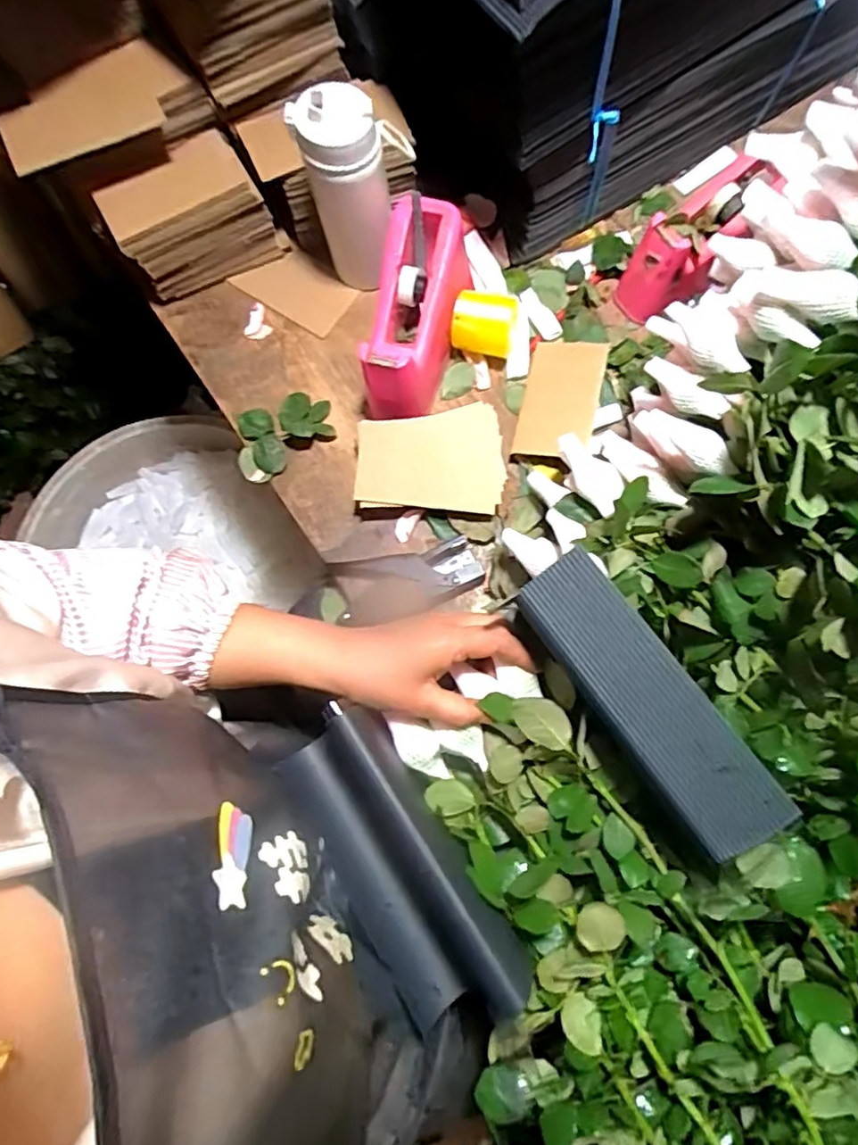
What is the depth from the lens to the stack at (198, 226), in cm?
64.3
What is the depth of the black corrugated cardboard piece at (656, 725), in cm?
38.4
